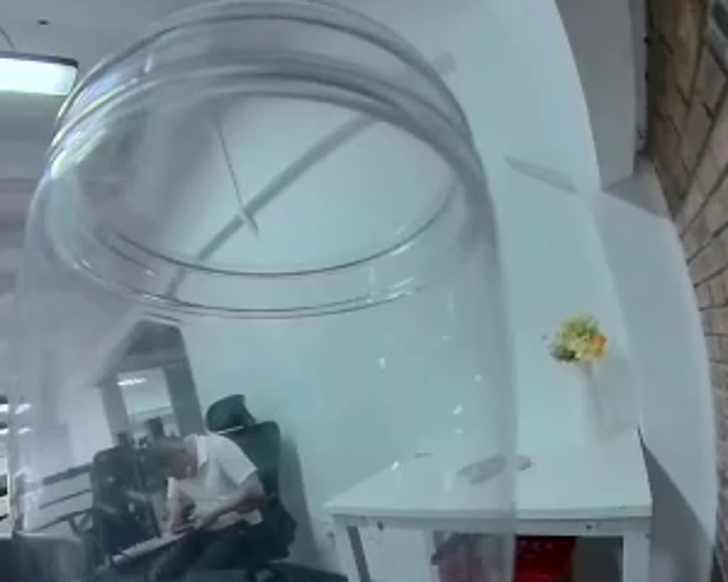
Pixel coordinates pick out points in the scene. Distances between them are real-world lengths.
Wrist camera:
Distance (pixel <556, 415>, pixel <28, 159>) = 396.8 centimetres.
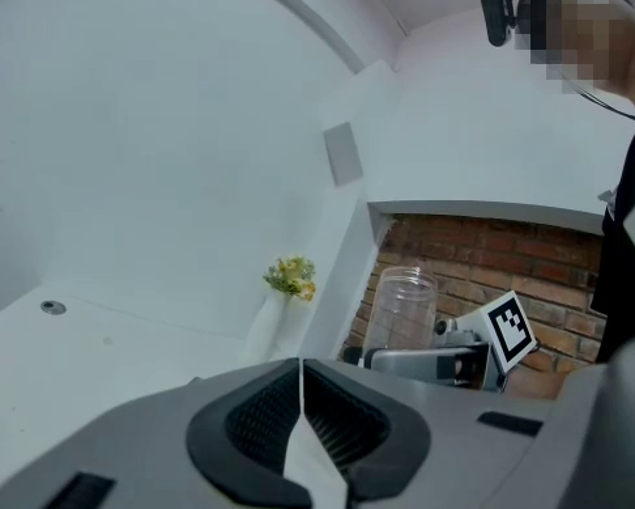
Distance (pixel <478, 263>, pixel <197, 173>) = 87.3 centimetres.
